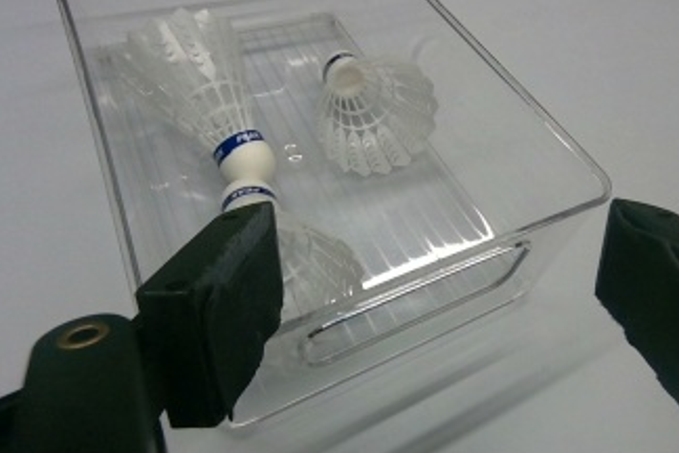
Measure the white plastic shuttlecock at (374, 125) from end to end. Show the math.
Real size ≈ 6.3 cm
Edge pixels: (367, 175), (384, 59)
Size in pixels = √((384 - 367)² + (175 - 59)²) = 117 px
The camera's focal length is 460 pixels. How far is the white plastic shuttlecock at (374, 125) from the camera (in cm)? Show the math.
Distance from the camera = focal length × real size / size in pixels = 460 × 6.3 / 117 = 24.8 cm
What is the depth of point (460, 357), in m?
0.20
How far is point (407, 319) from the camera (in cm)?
20.8
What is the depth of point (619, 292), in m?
0.10
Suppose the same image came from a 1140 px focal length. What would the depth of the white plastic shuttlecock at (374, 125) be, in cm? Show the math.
Distance from the camera = focal length × real size / size in pixels = 1140 × 6.3 / 117 = 61.4 cm
